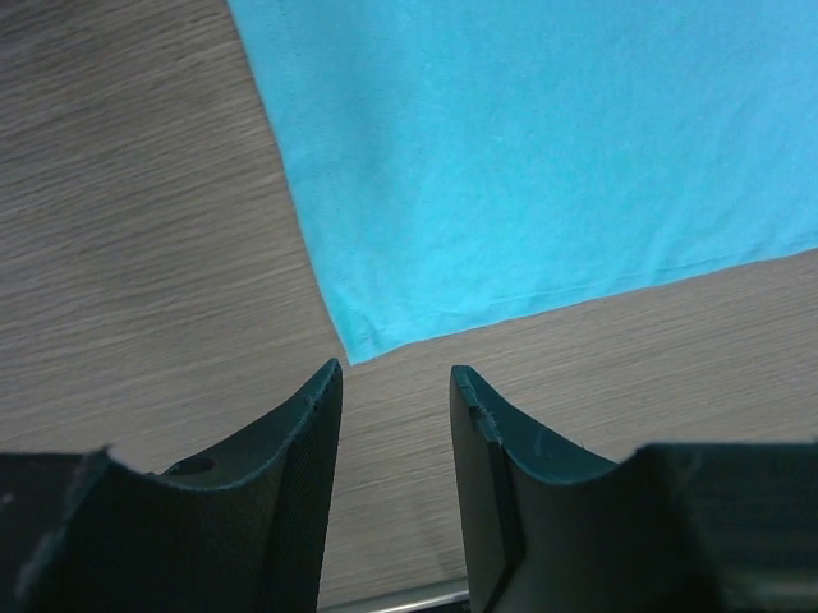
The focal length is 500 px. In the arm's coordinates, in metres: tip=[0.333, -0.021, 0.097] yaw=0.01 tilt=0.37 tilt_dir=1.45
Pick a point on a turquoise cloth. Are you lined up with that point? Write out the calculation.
Turquoise cloth: pixel (499, 160)
Spot straight below the gripper: (391, 257)
Error right in the image ≈ 0.043 m
Error up in the image ≈ 0.043 m
Image right, in the arm's axes = (cos(yaw), sin(yaw)) = (cos(0.01), sin(0.01)) = (1.000, 0.010)
Image up, in the arm's axes = (-sin(yaw), cos(yaw)) = (-0.010, 1.000)
Move = error right × image right + error up × image up = 0.043 × (1.000, 0.010) + 0.043 × (-0.010, 1.000) = (0.043, 0.043) m
Target = tip + move = (0.333, -0.021) + (0.043, 0.043) = (0.376, 0.022) m
Length of the move = √(0.043² + 0.043²) = 0.061 m
Lined up (within 0.02 m)? 0.061 ≥ 0.02, so no
